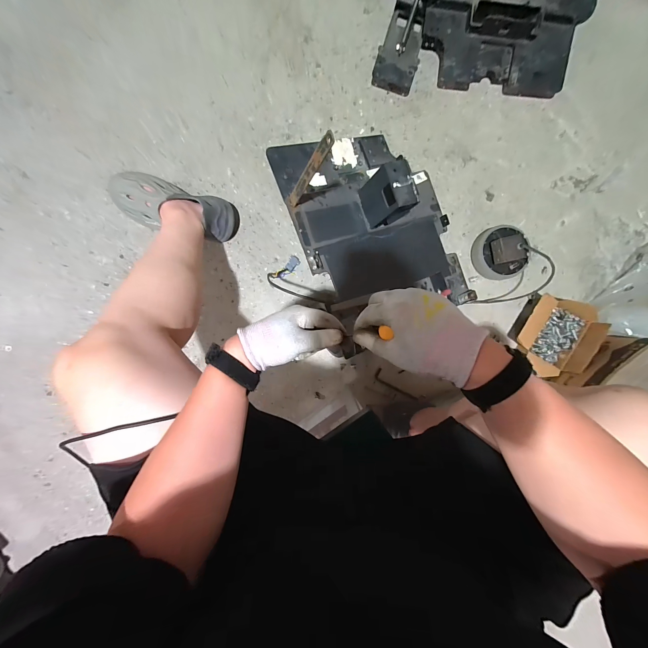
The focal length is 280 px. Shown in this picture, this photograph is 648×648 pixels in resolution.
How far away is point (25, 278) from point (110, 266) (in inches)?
8.66

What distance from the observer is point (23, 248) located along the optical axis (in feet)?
2.424

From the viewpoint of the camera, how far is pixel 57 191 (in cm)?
75.4

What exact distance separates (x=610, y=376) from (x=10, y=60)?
172.1 cm

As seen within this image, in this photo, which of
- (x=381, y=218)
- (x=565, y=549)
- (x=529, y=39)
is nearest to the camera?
(x=565, y=549)

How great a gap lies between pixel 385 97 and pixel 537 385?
85.1cm

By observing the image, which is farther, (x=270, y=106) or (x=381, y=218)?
(x=270, y=106)

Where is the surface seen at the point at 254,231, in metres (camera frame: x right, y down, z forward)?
(-0.193, -0.260, 0.770)

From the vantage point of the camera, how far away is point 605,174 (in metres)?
0.758

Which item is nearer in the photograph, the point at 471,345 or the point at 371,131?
the point at 471,345

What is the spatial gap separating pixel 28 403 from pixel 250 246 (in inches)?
29.99

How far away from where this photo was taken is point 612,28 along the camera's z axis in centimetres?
71.9

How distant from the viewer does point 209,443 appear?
29.8 cm

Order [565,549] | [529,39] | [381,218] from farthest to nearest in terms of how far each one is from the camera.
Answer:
[529,39] > [381,218] > [565,549]

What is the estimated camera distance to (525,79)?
28.55 inches

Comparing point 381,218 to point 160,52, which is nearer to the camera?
point 381,218

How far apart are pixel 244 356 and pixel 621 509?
379 mm

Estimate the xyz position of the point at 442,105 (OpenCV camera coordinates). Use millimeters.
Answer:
(324, -597, 752)

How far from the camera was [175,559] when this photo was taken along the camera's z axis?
0.249 meters

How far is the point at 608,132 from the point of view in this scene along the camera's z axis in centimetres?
76.0

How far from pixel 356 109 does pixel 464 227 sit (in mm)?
447

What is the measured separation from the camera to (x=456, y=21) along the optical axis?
689 millimetres

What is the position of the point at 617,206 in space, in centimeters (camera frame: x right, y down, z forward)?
(81.4, -32.7, 76.4)
